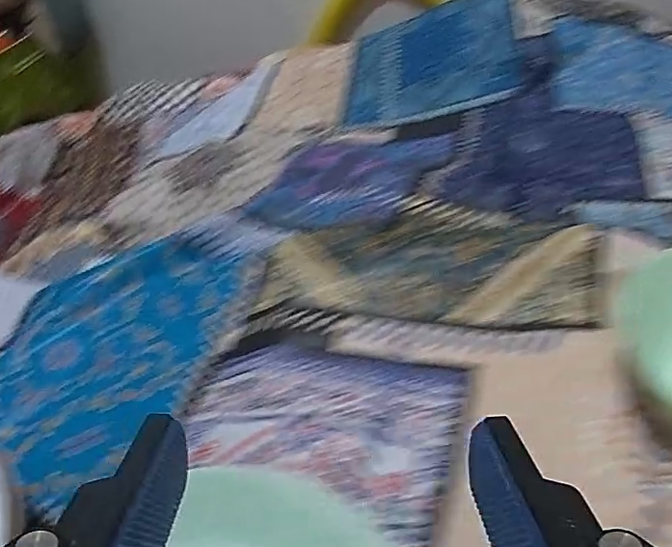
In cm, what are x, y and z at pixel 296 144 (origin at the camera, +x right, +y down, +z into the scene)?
(-4.9, -16.0, 72.7)

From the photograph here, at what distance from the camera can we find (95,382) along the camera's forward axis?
1.311 ft

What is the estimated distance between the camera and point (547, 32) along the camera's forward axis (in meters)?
0.68

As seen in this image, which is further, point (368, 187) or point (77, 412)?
point (368, 187)

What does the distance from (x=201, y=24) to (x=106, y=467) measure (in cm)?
157.4

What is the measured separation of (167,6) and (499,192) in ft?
4.84

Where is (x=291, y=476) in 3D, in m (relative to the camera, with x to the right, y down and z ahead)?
(-0.021, 0.095, 0.268)

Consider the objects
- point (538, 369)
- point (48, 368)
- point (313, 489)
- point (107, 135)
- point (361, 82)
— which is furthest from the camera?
point (107, 135)

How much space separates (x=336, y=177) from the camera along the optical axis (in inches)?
21.67

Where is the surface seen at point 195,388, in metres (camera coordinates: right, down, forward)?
(-0.092, 0.075, 0.378)

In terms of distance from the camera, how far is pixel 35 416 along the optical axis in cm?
38.1

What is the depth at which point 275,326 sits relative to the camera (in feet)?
1.27

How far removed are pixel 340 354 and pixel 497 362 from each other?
3.69 inches

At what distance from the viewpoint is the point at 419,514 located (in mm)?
261

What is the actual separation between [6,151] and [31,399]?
764mm

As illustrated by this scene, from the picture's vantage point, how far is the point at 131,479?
0.09 m

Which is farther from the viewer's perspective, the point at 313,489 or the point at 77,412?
the point at 77,412

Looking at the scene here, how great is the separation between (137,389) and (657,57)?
27.85 inches

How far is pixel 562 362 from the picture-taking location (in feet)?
1.05

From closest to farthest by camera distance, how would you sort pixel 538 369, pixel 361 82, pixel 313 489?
1. pixel 313 489
2. pixel 538 369
3. pixel 361 82

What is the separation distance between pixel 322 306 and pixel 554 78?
1.480 feet

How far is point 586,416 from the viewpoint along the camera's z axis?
28.8cm

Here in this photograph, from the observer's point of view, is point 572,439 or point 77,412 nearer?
point 572,439
